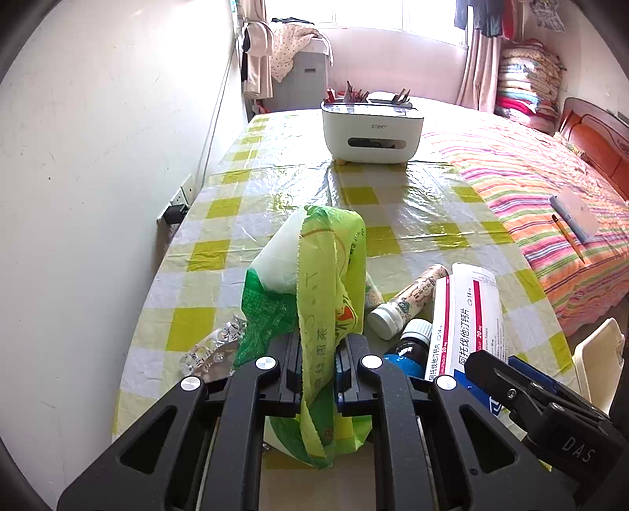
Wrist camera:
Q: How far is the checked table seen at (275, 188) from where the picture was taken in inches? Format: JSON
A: {"value_in": 16.3}
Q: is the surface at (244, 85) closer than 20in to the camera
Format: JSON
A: {"value": false}
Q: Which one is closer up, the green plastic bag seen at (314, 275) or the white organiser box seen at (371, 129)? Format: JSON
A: {"value": "green plastic bag"}
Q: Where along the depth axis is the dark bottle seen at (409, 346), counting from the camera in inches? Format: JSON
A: {"value_in": 7.1}
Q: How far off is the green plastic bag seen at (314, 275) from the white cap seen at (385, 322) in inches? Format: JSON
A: {"value_in": 5.4}
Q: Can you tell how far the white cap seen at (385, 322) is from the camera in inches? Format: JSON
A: {"value_in": 7.9}
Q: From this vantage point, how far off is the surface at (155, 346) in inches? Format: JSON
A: {"value_in": 8.5}
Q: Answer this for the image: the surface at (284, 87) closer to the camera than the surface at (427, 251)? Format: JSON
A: {"value": false}
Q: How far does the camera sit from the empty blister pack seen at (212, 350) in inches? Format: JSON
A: {"value_in": 8.3}
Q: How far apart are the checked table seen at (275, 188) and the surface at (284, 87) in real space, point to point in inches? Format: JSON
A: {"value_in": 67.7}
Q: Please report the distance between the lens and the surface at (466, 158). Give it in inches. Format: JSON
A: {"value_in": 20.5}
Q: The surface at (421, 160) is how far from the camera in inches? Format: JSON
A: {"value_in": 19.2}
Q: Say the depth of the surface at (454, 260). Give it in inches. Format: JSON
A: {"value_in": 11.2}
